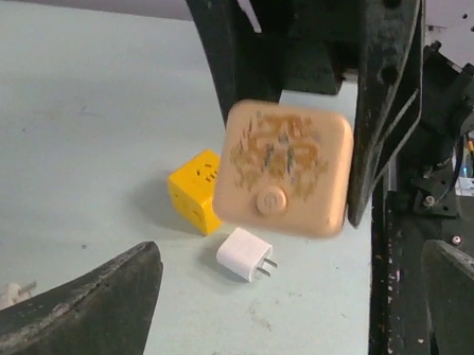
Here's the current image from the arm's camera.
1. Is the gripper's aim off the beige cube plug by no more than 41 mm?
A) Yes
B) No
A)
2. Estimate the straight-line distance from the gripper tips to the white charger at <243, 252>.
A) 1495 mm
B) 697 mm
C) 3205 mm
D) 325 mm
D)
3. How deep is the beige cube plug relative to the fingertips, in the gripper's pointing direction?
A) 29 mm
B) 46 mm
B)
